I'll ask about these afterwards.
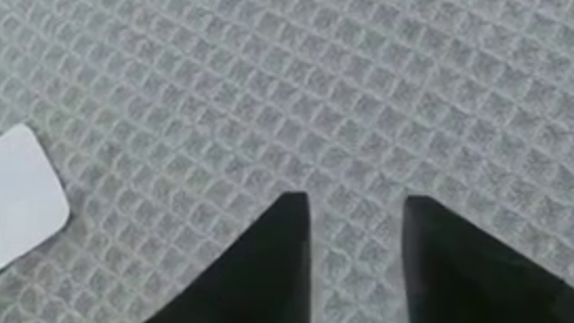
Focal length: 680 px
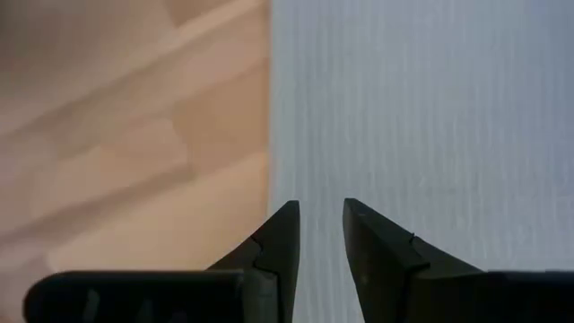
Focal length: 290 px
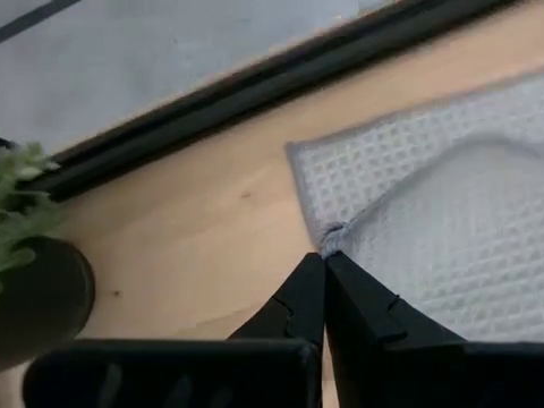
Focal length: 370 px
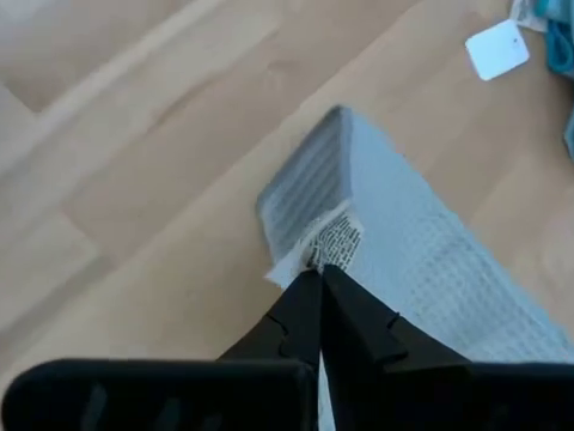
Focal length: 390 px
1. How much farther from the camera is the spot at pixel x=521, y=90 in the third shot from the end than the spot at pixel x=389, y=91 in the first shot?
28 millimetres
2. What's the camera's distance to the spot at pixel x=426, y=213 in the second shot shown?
182 millimetres
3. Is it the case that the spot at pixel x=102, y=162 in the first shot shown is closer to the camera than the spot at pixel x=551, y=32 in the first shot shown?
no
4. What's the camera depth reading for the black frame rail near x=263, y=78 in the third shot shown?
209 millimetres
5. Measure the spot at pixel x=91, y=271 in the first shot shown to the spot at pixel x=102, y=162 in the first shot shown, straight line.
28 millimetres
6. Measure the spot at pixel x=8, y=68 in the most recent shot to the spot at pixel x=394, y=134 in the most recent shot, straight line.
246 millimetres
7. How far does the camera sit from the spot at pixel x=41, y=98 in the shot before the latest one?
854 millimetres
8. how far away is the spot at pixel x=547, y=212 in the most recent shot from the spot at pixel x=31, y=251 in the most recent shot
363 millimetres
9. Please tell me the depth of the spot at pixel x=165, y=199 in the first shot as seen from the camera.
171 millimetres
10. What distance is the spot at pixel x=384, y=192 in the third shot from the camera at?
191 millimetres
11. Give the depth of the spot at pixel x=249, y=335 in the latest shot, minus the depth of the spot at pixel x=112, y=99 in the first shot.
-115 millimetres
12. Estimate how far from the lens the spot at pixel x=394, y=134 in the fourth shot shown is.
280 millimetres
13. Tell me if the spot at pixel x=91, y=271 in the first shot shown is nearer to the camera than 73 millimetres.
no
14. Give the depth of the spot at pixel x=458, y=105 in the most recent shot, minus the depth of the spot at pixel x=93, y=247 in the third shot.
70 millimetres
